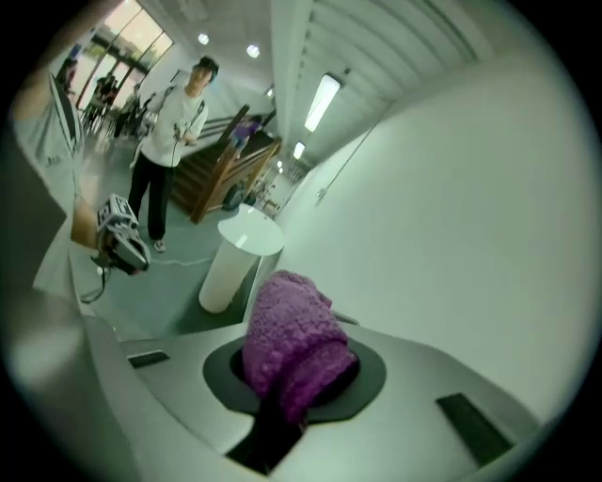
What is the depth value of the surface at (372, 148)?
It's 78.8 cm away.
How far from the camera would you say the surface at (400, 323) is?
I'd say 20.9 cm.
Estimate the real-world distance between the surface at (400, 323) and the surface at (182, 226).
About 231.4 cm, straight-line.
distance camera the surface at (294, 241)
The surface at (294, 241) sits about 112.4 cm away.
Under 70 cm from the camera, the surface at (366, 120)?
No.
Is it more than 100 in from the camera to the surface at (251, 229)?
No.
